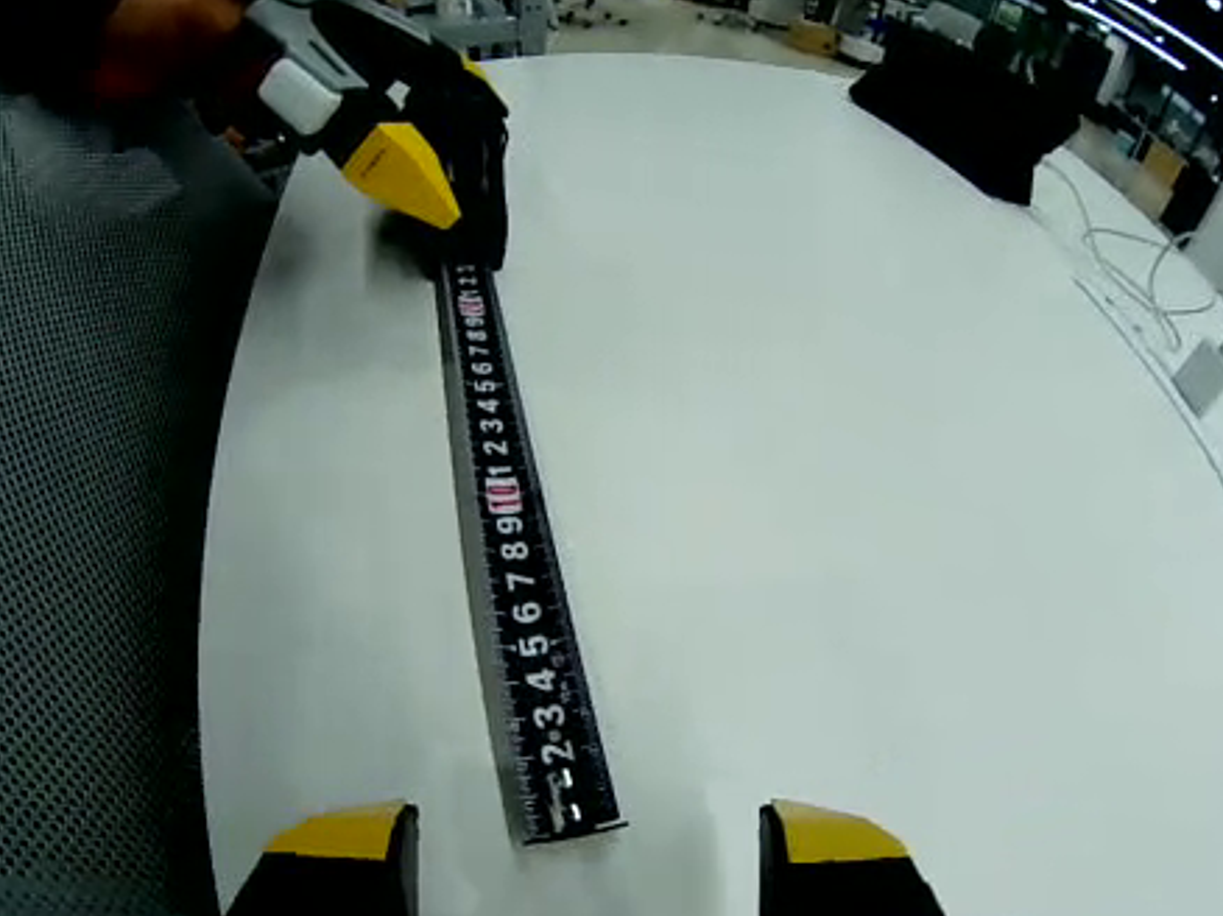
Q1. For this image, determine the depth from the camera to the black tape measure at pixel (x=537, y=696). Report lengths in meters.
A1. 0.154 m

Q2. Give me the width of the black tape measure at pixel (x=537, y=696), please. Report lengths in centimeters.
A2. 2.7 cm

